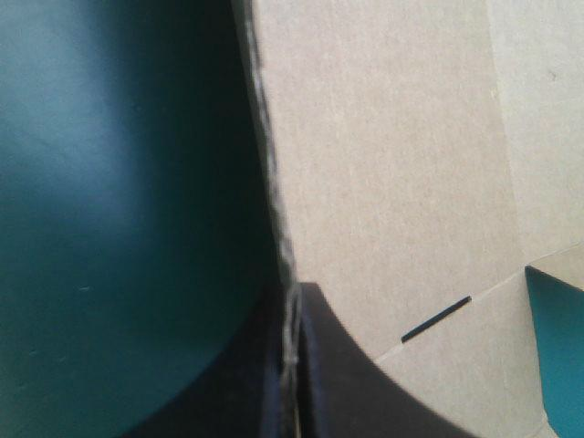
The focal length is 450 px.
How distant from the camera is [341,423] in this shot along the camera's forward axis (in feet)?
0.20

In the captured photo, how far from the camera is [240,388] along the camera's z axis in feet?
0.23

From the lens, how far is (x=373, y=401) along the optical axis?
2.63 inches

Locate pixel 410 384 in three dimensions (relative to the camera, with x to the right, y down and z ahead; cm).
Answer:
(5.0, 7.8, 18.8)

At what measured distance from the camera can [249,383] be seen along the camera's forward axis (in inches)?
2.85

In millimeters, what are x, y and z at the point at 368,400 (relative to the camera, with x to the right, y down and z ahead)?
(12, 30, 67)

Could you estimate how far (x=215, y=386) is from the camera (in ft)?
0.23

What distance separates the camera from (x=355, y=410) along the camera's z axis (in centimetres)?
6.4

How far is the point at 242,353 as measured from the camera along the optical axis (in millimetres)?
82

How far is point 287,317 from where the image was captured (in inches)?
4.02

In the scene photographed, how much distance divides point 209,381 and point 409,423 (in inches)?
1.24

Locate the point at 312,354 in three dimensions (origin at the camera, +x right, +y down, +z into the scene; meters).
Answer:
(0.004, 0.029, 0.082)

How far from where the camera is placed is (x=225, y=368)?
77mm

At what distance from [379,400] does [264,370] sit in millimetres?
20
